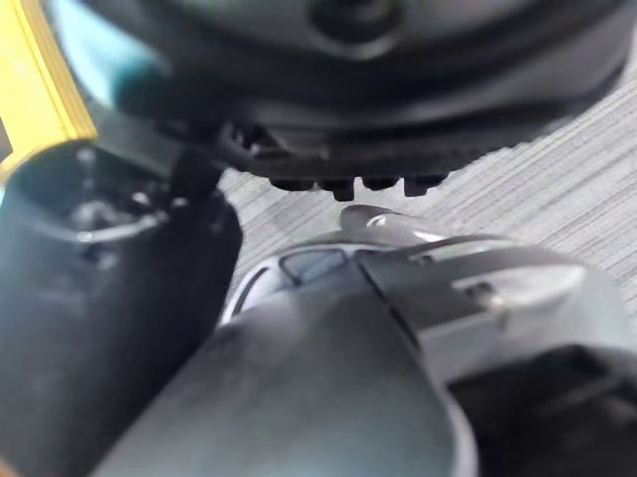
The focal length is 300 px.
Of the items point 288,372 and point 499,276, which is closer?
point 288,372

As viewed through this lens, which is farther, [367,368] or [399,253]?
[399,253]

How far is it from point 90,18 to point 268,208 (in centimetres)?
59.2

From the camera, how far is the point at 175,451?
0.056 meters

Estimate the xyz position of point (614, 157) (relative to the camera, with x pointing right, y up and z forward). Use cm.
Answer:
(48.3, 14.6, 50.4)

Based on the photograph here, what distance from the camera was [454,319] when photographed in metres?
0.094

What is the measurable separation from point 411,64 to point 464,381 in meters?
0.070

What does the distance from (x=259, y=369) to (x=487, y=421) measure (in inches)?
2.00

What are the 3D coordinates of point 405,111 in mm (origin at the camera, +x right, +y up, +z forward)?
(12, 20, 46)

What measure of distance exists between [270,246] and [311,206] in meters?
0.118

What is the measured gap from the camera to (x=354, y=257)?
6.10 inches

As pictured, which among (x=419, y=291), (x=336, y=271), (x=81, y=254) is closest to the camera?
(x=81, y=254)

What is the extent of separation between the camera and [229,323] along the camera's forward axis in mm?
91

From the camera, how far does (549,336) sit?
10.5 cm

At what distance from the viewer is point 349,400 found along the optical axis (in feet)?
0.208

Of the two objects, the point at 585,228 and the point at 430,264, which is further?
the point at 585,228

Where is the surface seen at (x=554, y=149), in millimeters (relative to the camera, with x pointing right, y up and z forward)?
(395, 164, 524)

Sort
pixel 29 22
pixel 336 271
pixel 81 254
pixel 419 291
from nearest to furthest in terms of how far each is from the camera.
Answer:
pixel 81 254 < pixel 419 291 < pixel 336 271 < pixel 29 22

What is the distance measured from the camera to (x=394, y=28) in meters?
0.040

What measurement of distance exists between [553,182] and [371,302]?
0.587m

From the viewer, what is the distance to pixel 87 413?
0.041 meters

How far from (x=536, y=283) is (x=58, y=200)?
158 millimetres

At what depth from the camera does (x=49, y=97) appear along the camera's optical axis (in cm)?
46.8
